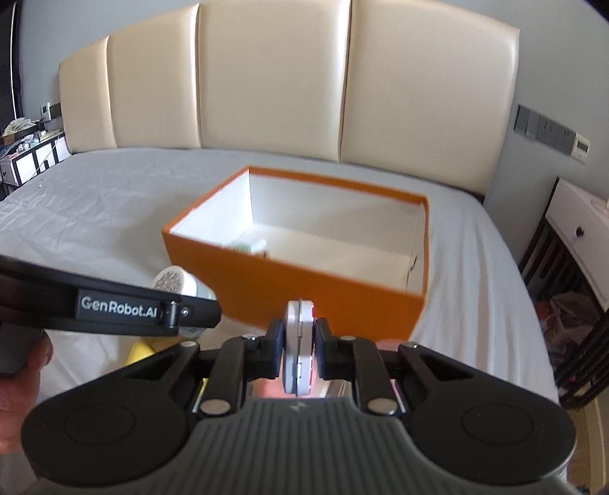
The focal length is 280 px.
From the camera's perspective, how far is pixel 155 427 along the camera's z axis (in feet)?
0.149

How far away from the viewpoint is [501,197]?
2.455ft

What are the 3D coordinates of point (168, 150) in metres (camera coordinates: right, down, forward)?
(-0.474, -0.378, 0.889)

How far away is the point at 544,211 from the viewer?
0.708 m

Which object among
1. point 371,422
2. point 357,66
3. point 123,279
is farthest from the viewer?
point 357,66

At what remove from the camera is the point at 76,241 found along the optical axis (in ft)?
1.531

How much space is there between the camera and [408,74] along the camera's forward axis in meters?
0.570

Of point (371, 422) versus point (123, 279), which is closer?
point (371, 422)

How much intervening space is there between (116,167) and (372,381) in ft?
3.443

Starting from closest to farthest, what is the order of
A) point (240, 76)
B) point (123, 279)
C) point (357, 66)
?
point (123, 279), point (357, 66), point (240, 76)

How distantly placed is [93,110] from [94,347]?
1140mm

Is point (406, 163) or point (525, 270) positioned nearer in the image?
point (406, 163)

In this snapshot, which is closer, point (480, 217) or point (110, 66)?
point (480, 217)

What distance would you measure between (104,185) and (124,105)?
1.324 ft

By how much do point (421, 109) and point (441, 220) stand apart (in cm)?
30.6

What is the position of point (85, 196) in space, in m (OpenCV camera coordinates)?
(-0.617, -0.172, 0.634)

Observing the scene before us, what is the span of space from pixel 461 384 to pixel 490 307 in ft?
1.261

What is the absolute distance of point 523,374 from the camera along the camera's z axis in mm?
263

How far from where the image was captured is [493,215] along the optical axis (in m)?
0.790

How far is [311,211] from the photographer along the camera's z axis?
464mm

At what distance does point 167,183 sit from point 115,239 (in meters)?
0.256

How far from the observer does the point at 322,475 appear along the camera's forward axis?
0.123ft

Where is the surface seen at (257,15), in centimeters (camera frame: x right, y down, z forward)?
(-11.9, -66.3, 56.5)
